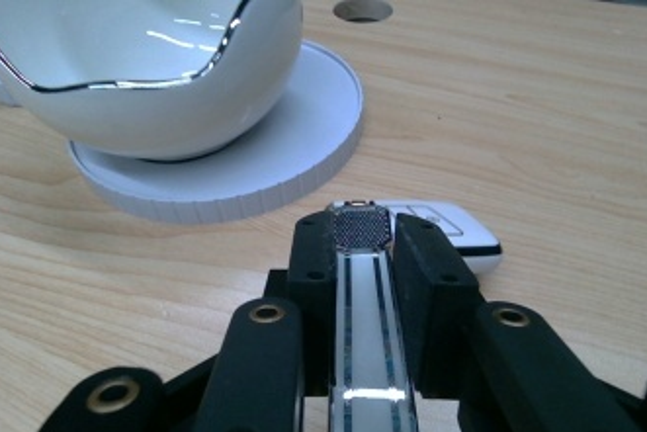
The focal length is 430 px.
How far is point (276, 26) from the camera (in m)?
0.171
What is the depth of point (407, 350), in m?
0.087
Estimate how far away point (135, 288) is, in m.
0.182
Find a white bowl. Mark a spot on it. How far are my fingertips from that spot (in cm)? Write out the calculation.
Where the fingertips would meet: at (363, 259), depth ~ 11.2 cm
White bowl: at (98, 67), depth ~ 23.1 cm
Ahead = object depth - fingertip depth = 23.1 - 11.2 = 11.9 cm
Right of the fingertips ~ -13.5 cm
Down from the fingertips ~ -9.8 cm
Total distance = sqrt(ahead**2 + right**2 + down**2) = sqrt(11.9**2 + (-13.5)**2 + (-9.8)**2) = 20.5 cm
